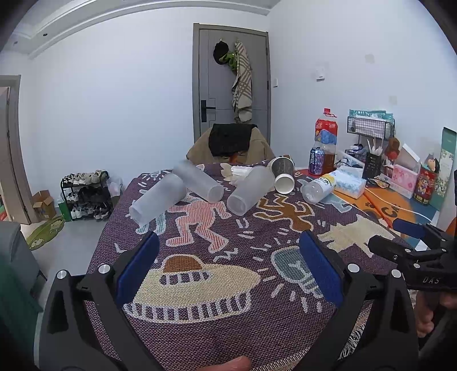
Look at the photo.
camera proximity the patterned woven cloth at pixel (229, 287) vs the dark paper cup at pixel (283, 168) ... The patterned woven cloth.
